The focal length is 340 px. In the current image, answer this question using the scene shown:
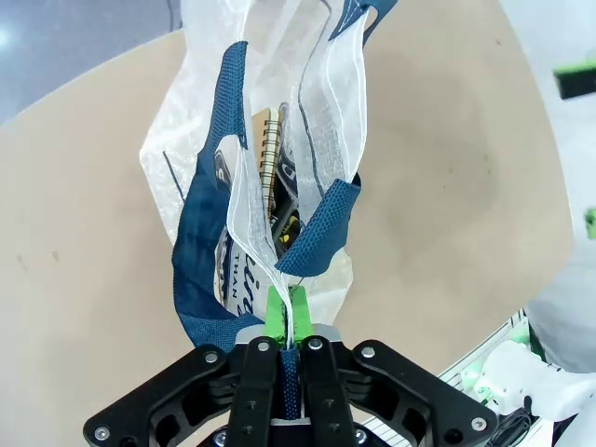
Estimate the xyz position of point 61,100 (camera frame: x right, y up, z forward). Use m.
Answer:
(-0.289, 0.157, 0.321)

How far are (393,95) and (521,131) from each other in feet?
0.86

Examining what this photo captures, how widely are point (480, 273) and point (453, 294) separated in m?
0.06

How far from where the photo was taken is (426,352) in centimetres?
45.4

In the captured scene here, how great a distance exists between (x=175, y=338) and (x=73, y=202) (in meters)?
0.20

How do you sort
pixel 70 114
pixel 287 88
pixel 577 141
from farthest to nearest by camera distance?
1. pixel 577 141
2. pixel 70 114
3. pixel 287 88

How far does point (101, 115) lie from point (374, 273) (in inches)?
15.37

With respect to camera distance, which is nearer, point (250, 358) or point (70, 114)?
point (250, 358)

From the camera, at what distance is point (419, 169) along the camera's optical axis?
427 millimetres

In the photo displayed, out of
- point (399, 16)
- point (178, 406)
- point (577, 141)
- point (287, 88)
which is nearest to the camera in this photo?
point (178, 406)

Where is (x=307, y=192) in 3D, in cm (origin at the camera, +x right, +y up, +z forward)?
(0.4, 1.4, 13.5)

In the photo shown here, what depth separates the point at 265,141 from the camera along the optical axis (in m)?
0.14

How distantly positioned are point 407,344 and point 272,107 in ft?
1.35

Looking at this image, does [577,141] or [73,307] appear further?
[577,141]

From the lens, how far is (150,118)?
1.149 feet

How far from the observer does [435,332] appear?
17.88 inches

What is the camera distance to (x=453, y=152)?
438 mm

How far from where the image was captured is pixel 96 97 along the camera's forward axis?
1.088 feet

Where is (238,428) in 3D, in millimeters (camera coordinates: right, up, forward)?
(-14, -49, 71)

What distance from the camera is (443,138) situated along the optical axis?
433mm

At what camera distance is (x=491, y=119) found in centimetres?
45.2

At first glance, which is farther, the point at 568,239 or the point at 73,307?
the point at 568,239

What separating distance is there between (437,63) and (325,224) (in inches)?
17.19
